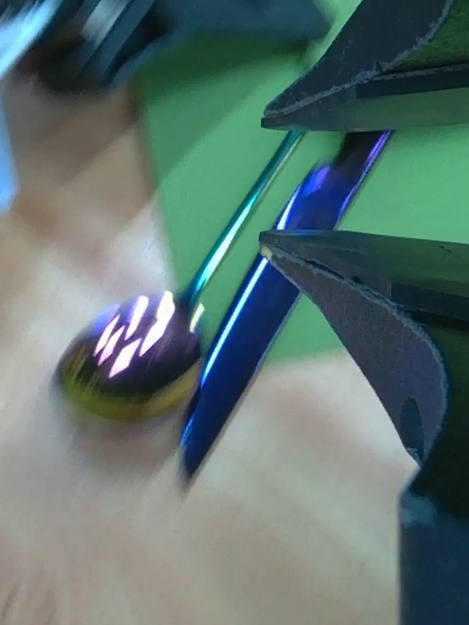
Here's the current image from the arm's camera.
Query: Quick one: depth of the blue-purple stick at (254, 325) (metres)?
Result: around 0.236 metres
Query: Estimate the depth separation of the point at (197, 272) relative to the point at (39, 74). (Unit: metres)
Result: around 0.035 metres
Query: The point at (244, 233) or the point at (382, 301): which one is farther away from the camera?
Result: the point at (244, 233)
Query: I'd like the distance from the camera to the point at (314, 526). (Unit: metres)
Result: around 0.217 metres
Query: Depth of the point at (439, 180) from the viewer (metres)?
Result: around 0.264 metres
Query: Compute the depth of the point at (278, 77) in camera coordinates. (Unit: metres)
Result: around 0.279 metres
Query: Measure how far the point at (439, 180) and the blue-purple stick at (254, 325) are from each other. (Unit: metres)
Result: around 0.093 metres
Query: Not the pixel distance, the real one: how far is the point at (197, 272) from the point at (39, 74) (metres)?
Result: around 0.085 metres
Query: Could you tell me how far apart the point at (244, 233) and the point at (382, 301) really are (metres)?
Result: around 0.166 metres
